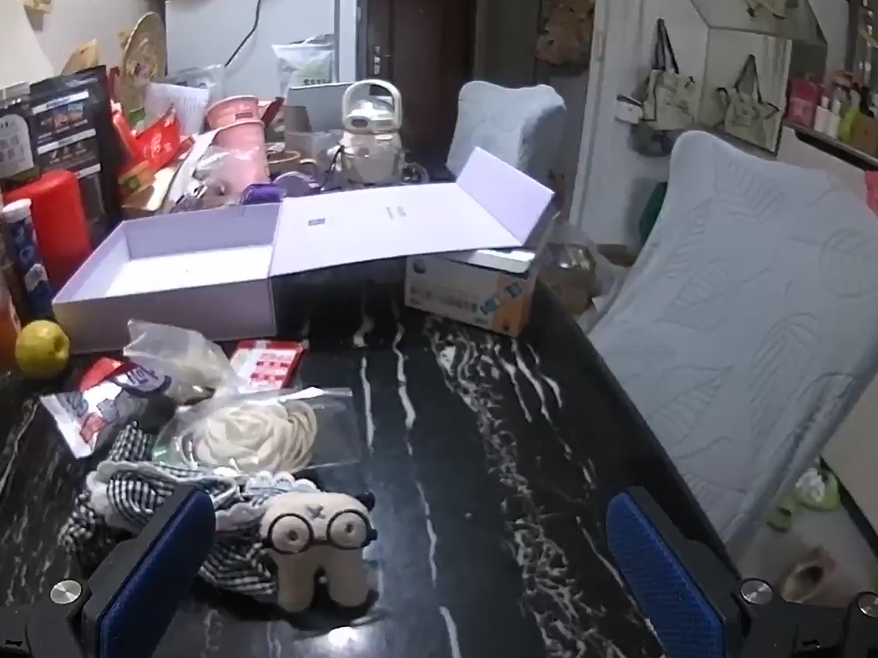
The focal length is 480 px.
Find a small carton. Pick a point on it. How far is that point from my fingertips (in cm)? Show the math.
Where the fingertips would meet: at (415, 479), depth ≈ 12.9 cm
Small carton: at (471, 289), depth ≈ 42.6 cm
Forward = object depth - fingertip depth = 42.6 - 12.9 = 29.7 cm
Right of the fingertips ≈ 5.3 cm
Down from the fingertips ≈ -9.0 cm
Distance = sqrt(forward^2 + right^2 + down^2) = sqrt(29.7^2 + 5.3^2 + (-9.0)^2) = 31.5 cm
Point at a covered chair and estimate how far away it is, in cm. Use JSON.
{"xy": [768, 324], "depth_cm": 44.4}
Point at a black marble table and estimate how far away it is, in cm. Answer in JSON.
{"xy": [498, 439], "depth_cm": 32.4}
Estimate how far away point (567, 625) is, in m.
0.21
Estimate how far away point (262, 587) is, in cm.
20.3
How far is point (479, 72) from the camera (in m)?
3.52
